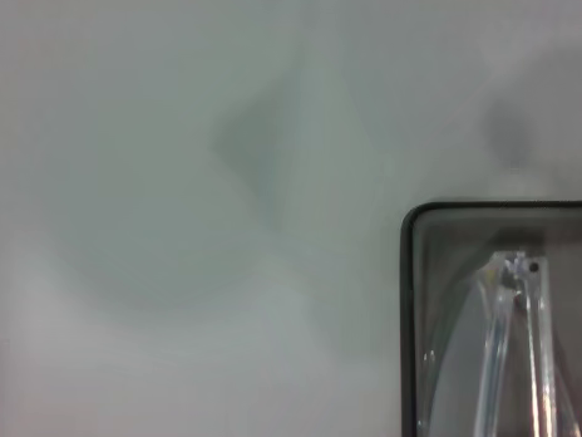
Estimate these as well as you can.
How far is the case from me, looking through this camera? I'd estimate 231 mm.
